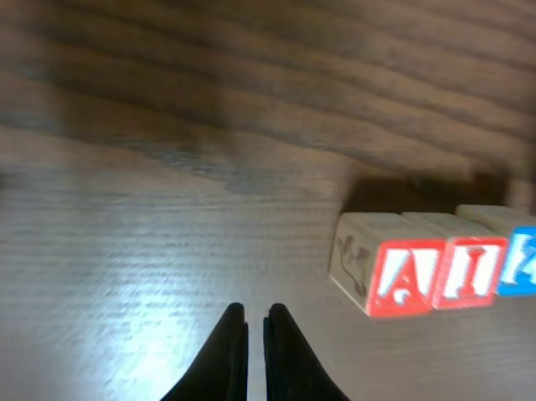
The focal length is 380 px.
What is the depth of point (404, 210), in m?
0.165
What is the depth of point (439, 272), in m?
0.139
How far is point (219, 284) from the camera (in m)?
0.149
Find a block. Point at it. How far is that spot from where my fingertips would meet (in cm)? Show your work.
Where the fingertips would meet: pixel (249, 325), depth ≈ 9.5 cm
Block: pixel (385, 255), depth ≈ 13.0 cm
Forward = object depth - fingertip depth = 13.0 - 9.5 = 3.5 cm
Right of the fingertips ≈ 4.7 cm
Down from the fingertips ≈ -1.2 cm
Total distance = sqrt(forward^2 + right^2 + down^2) = sqrt(3.5^2 + 4.7^2 + (-1.2)^2) = 6.0 cm
